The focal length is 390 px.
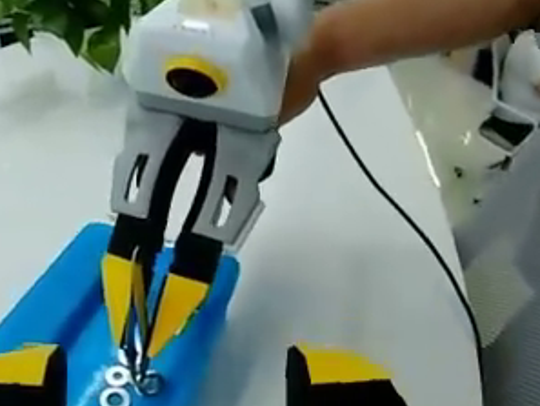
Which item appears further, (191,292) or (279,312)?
(279,312)

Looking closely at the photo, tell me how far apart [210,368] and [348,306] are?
0.416ft

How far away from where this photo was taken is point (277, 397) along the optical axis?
23.5cm

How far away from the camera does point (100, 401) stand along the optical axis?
20.3 cm

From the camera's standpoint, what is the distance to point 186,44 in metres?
0.135

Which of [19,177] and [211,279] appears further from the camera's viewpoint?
[19,177]

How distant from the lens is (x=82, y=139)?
48.5 centimetres

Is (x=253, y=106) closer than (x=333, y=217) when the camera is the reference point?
Yes

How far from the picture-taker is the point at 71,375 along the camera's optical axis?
21.3 cm

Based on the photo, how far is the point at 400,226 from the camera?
0.413 m

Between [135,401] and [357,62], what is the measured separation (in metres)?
0.269

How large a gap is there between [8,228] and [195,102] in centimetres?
27.2

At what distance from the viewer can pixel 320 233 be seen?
0.386 metres

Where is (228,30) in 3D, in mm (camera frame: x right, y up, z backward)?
(-14, 65, -135)

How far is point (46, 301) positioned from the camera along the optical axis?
21.9 centimetres

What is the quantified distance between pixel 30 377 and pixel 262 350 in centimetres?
20.7

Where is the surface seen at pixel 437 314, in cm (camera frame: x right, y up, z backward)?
(15.5, -9.8, -31.3)

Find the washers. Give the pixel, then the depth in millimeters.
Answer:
[124,388], 215 millimeters
